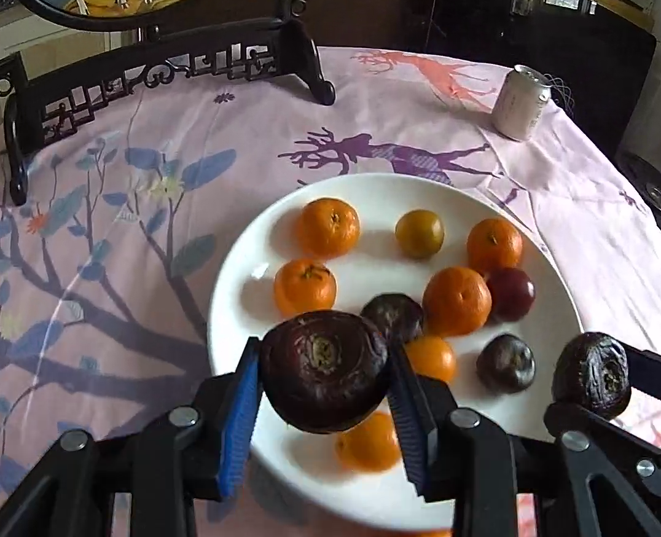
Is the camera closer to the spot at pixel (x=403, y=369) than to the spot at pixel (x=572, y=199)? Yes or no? yes
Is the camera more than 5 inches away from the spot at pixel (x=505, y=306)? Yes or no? yes
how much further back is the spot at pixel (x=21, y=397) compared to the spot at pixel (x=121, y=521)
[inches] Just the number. 1.1
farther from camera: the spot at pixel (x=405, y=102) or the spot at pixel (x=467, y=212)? spot at pixel (x=405, y=102)
